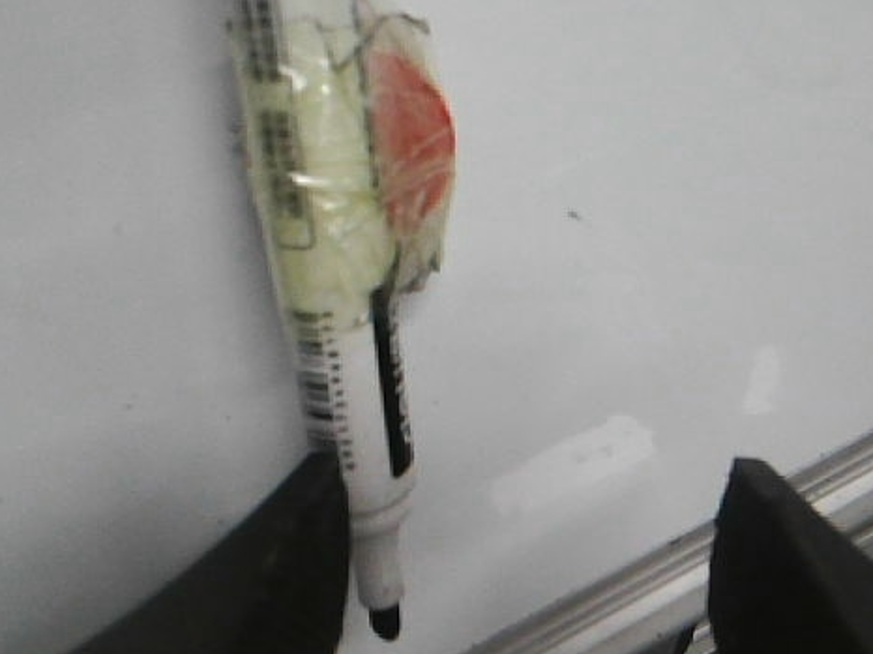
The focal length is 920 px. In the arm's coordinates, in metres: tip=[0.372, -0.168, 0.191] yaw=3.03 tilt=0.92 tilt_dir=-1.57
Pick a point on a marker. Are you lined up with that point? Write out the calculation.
Marker: at (317, 222)
Going straight down, the gripper lands at: (570, 633)
Offset right in the image ≈ -0.024 m
Offset up in the image ≈ 0.028 m
Image right, in the arm's axes = (cos(yaw), sin(yaw)) = (cos(3.03), sin(3.03)) = (-0.994, 0.111)
Image up, in the arm's axes = (-sin(yaw), cos(yaw)) = (-0.111, -0.994)
Move = offset right * image right + offset up * image up = -0.024 * (-0.994, 0.111) + 0.028 * (-0.111, -0.994) = (0.021, -0.030) m
New position = tip + move = (0.372, -0.168) + (0.021, -0.030) = (0.393, -0.198) m
Distance to move = sqrt(0.021^2 + (-0.030)^2) = 0.037 m
Lined up (within 0.02 m)? 0.037 >= 0.02, so no
